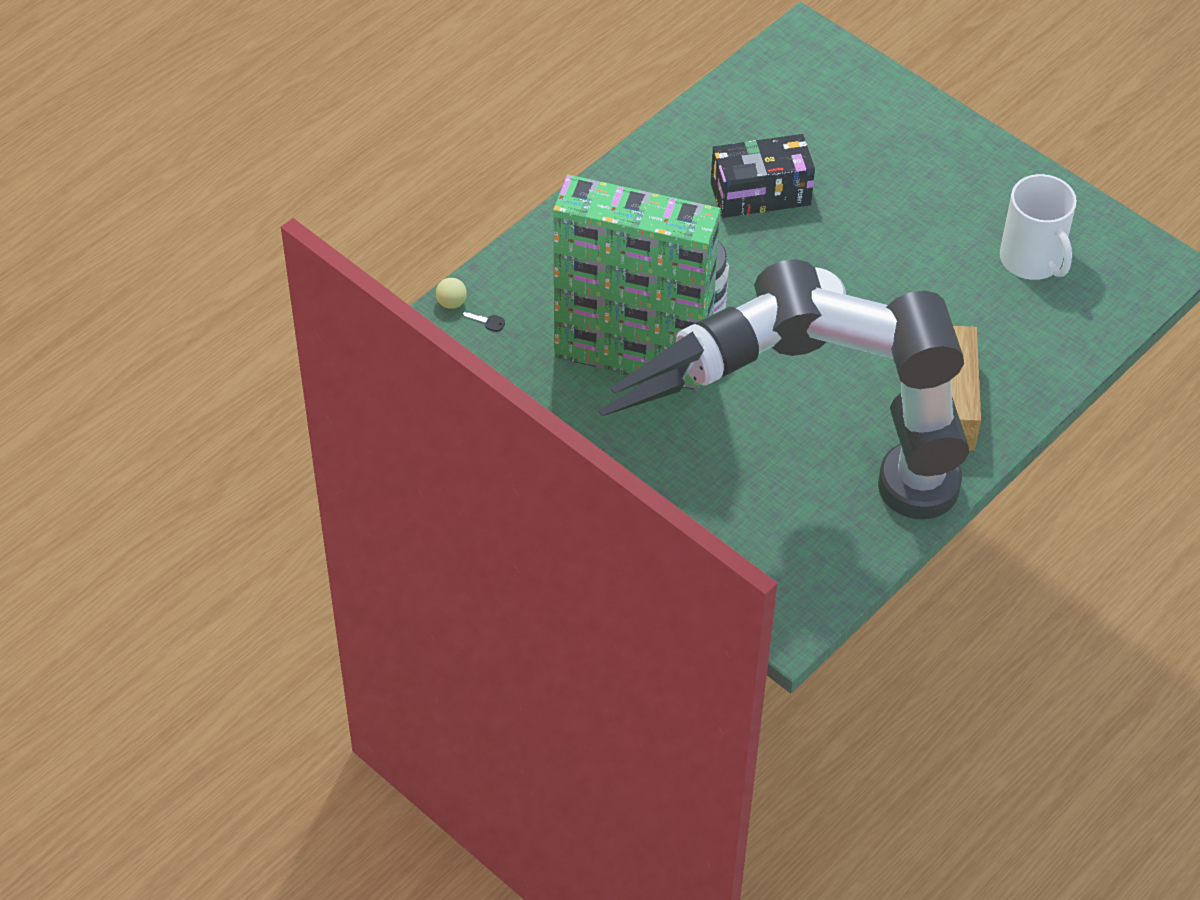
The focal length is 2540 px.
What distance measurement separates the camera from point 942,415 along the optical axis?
296.4 cm

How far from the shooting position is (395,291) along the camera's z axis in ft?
14.852

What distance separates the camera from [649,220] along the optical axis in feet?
9.867

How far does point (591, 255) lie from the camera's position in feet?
10.048

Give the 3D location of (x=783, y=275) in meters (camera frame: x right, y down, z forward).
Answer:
(0.212, -0.201, 2.933)

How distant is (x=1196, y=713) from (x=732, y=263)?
1223 mm

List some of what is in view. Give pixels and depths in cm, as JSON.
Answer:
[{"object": "box", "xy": [629, 273], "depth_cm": 306.9}, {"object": "ball", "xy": [451, 293], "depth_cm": 325.8}]

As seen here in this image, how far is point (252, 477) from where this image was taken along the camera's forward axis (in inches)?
168.47

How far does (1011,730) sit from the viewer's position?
399.9cm

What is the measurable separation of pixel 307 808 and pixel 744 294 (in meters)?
1.153

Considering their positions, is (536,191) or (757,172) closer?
(757,172)

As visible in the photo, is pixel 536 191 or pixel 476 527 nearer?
pixel 476 527

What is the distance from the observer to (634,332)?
10.351ft

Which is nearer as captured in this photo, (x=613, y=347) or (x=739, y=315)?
(x=739, y=315)

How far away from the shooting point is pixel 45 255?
457.0cm

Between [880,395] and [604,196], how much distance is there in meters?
0.457

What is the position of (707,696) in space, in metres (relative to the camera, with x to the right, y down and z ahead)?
(0.124, 0.284, 2.932)

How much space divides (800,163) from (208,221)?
63.20 inches
